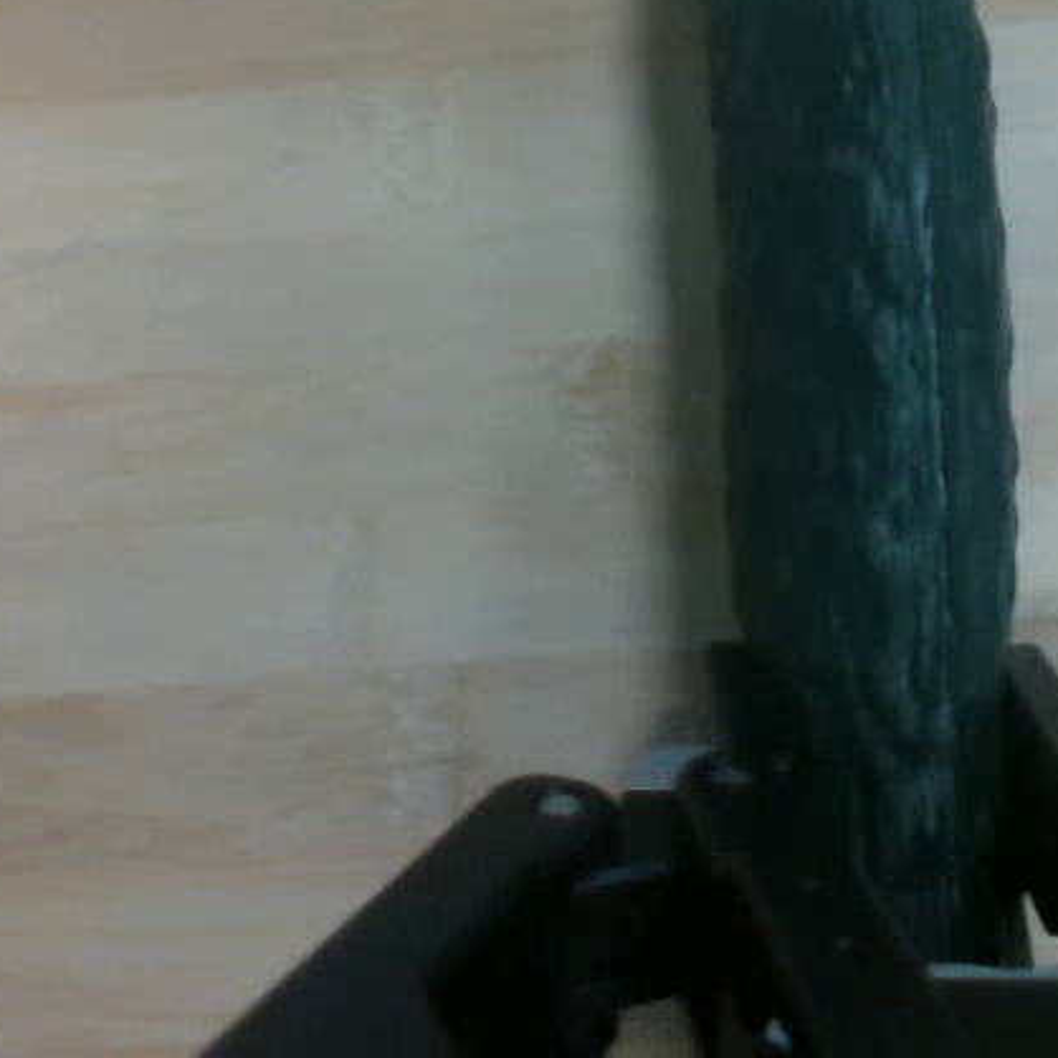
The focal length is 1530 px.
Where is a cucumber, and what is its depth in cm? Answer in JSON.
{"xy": [864, 350], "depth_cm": 16.9}
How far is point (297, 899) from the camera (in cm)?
21.0
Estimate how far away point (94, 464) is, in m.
0.229
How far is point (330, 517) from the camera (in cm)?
22.5
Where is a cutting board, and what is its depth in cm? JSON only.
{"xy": [226, 401], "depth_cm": 23.1}
